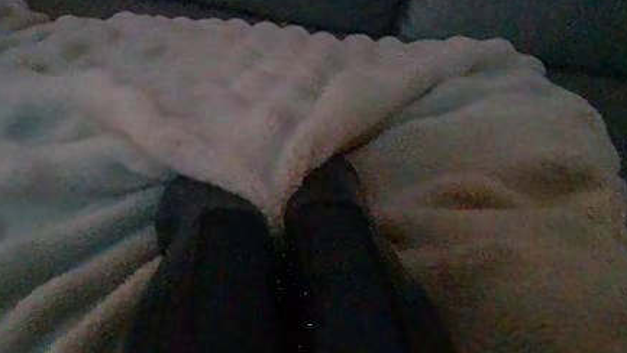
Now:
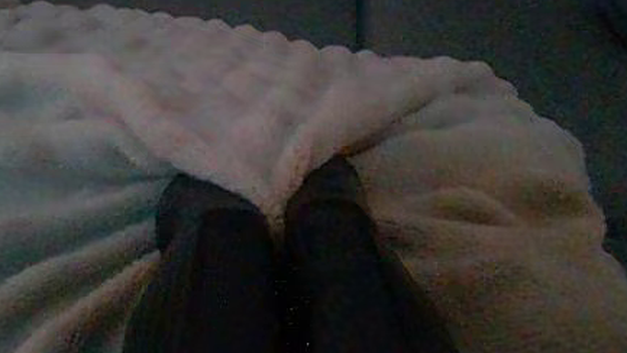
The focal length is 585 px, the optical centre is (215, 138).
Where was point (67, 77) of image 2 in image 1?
moved
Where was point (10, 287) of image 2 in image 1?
moved
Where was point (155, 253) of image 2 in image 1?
moved
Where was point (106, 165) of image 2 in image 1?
moved
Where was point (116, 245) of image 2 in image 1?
moved
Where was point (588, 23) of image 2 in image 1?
out of view
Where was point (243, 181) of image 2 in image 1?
moved
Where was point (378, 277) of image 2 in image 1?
on the gripper
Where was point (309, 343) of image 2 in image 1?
on the gripper
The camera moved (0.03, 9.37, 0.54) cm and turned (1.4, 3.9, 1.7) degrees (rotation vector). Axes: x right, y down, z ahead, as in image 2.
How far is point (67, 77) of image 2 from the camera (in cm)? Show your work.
In image 1: it moved, so can't triangulate
Depth by eye ≈ 11.7 cm
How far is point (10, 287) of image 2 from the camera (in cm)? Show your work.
In image 1: it moved, so can't triangulate
Depth by eye ≈ 9.2 cm
